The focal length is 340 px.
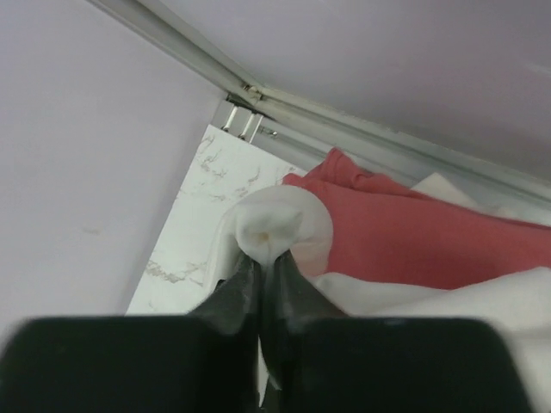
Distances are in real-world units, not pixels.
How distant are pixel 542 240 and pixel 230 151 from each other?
295 millimetres

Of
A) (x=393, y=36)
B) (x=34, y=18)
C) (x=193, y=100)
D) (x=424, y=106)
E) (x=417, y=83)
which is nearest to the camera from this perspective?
(x=393, y=36)

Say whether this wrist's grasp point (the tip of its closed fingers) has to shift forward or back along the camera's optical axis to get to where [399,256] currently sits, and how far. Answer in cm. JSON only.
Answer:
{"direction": "forward", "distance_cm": 6.4}

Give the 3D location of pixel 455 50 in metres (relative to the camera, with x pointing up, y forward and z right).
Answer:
(0.066, 0.141, 0.077)

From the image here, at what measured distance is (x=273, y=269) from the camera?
11.4cm

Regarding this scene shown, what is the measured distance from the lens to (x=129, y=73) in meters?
0.32

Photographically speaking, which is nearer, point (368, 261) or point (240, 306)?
point (240, 306)

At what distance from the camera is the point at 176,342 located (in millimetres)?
33

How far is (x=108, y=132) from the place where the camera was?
1.072 ft

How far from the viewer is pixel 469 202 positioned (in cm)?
26.0

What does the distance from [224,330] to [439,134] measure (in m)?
0.27

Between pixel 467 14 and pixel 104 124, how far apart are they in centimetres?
30.8

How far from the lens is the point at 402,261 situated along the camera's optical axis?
211 mm

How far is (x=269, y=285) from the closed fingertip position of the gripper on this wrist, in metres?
0.05

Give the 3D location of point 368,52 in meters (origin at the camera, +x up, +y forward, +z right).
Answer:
(0.085, 0.185, 0.052)

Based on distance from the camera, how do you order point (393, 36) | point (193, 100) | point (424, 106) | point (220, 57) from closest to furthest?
1. point (393, 36)
2. point (424, 106)
3. point (220, 57)
4. point (193, 100)

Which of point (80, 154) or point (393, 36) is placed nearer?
point (393, 36)

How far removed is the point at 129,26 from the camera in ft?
0.96

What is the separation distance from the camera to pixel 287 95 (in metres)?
0.38

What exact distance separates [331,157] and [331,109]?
0.09 m

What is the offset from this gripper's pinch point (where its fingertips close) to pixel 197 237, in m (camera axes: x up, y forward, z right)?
(-0.015, 0.245, -0.087)

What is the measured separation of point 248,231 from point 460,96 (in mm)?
142

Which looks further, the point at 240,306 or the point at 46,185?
the point at 46,185

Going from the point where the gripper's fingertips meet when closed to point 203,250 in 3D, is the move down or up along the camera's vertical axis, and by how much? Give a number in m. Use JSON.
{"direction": "down", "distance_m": 0.029}

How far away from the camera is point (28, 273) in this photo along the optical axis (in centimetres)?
32.6

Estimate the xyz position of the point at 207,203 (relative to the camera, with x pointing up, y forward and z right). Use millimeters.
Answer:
(4, 393, -78)

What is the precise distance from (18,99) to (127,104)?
0.09m
